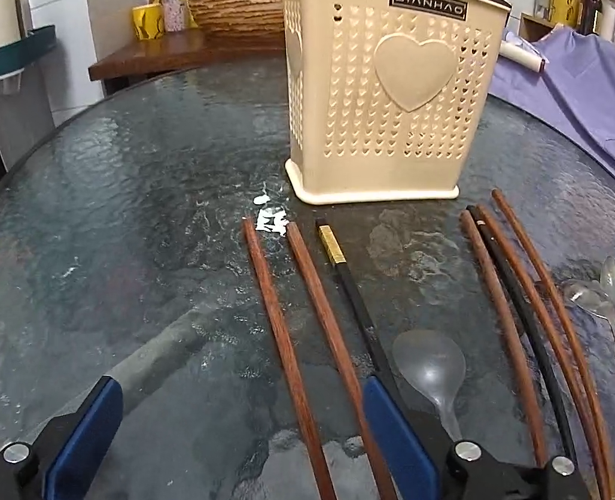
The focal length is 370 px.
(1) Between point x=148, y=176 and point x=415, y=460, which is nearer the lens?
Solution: point x=415, y=460
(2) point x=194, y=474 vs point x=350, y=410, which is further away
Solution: point x=350, y=410
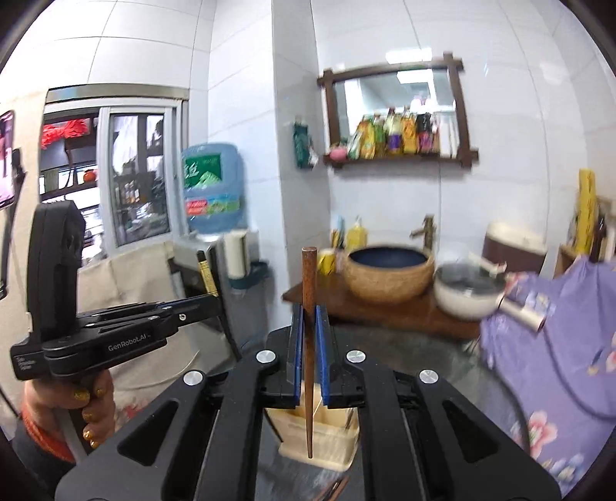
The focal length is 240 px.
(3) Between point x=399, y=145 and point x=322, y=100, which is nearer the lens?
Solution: point x=399, y=145
